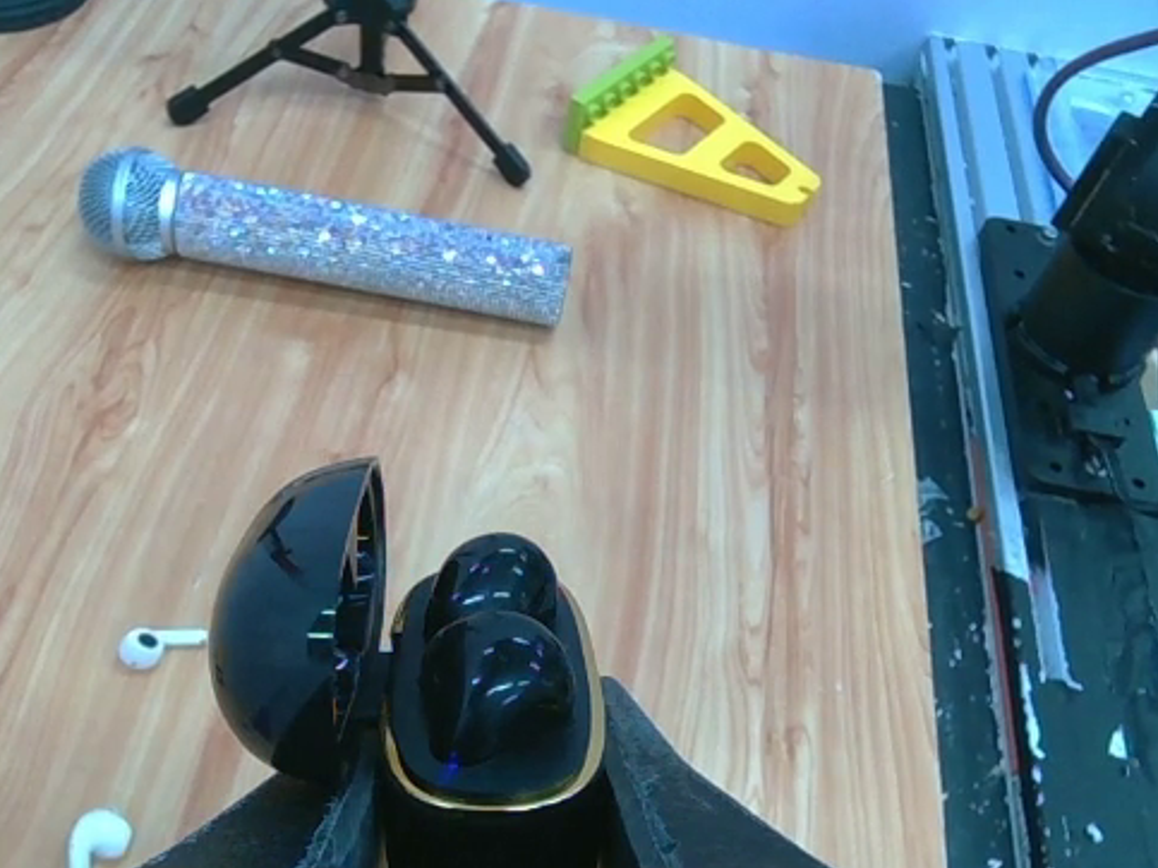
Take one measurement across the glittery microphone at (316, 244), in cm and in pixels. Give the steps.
Actual span ≈ 22.8 cm
Opposite edges: (79, 190), (563, 300)
Apparent span = √((563 - 79)² + (300 - 190)²) = 496 px
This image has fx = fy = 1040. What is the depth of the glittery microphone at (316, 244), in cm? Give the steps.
Distance = focal length × actual span / apparent span = 1040 × 22.8 / 496 = 47.8 cm
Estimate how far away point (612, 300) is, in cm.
52.7
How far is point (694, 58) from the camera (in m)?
0.667
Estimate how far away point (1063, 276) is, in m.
0.492
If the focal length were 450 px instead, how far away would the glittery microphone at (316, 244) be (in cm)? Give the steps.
Distance = focal length × actual span / apparent span = 450 × 22.8 / 496 = 20.7 cm
